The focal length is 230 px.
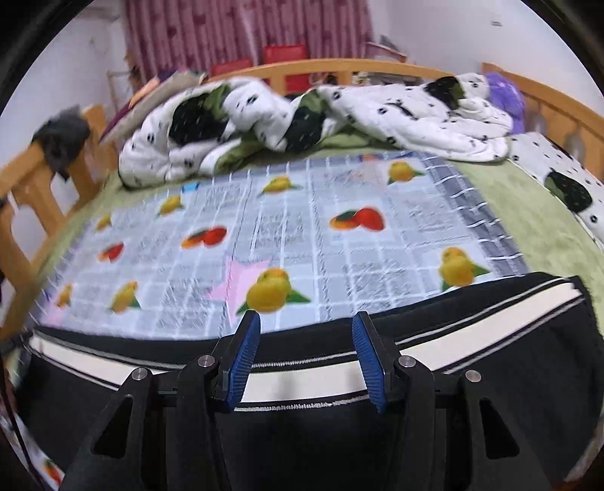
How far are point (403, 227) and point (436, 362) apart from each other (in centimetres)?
20.8

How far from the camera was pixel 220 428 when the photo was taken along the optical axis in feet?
0.504

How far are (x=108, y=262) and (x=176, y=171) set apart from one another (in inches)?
12.08

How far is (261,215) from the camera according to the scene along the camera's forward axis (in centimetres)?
37.7

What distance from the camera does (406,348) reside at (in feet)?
0.609

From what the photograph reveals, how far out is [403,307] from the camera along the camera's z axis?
0.718ft

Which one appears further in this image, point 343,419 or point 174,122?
point 174,122

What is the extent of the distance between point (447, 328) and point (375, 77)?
1.993 m

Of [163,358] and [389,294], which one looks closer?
[163,358]

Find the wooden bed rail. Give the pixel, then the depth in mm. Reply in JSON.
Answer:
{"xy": [339, 68], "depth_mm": 702}

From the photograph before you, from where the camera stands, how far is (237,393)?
7.0cm

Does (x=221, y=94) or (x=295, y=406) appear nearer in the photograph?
(x=295, y=406)

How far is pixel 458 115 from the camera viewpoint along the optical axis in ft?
2.016

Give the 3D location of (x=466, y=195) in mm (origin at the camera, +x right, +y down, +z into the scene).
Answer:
(294, -115, 343)

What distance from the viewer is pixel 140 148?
0.483 meters

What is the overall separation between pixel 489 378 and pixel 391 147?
1.859ft

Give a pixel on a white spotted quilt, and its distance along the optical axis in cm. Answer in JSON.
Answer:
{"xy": [377, 113], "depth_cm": 50.7}

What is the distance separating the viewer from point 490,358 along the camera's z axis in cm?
15.8

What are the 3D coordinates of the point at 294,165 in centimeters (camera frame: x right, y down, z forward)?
(-2.5, -19.6, 47.2)
